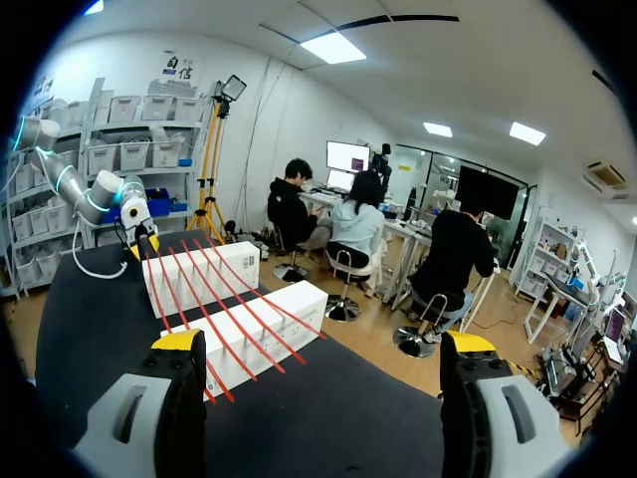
What distance is there between point (x=366, y=195) and point (x=437, y=91)? (Unit: cm)
Approx. 236cm.
What's the z-distance of point (x=376, y=211) from the camera? (Unit: cm)
Approx. 136cm.
Estimate how far point (x=488, y=292) lies from point (x=370, y=287) in the physical scene. (Unit: cm)
Approx. 229cm.
Tell me the distance between the camera and point (x=462, y=108). (Unit: cm)
Approx. 219cm.
